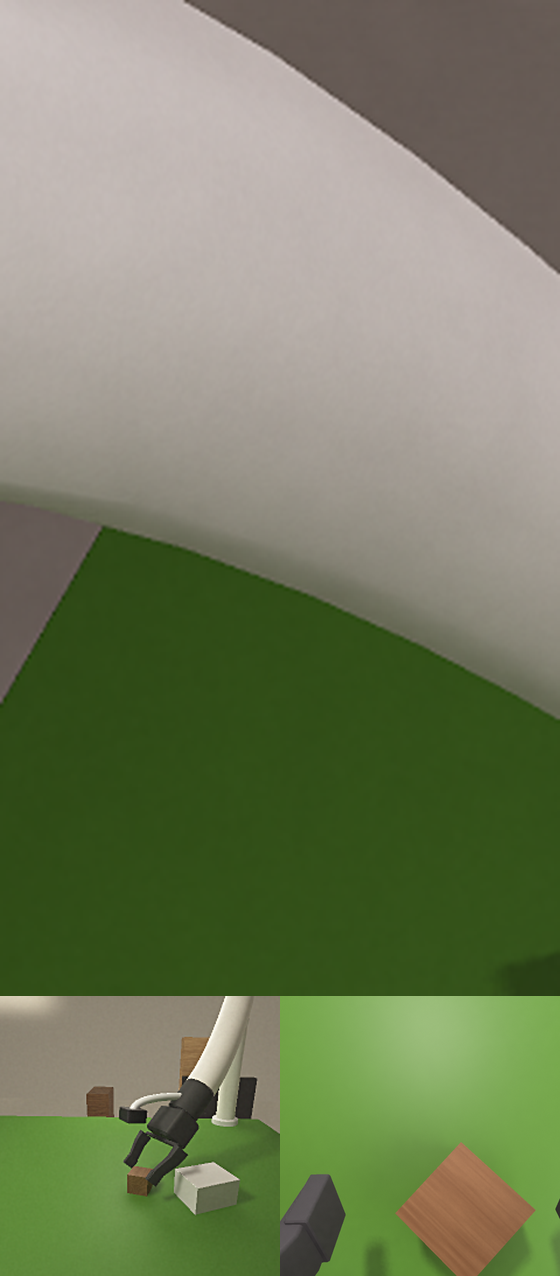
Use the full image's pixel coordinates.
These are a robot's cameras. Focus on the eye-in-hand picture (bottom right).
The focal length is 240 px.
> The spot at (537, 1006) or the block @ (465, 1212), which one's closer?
block @ (465, 1212)
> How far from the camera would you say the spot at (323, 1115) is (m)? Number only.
0.154
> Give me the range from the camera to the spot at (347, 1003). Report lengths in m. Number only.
0.162
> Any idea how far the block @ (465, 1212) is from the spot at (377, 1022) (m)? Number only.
0.127
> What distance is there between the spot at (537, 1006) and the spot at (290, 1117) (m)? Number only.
0.165
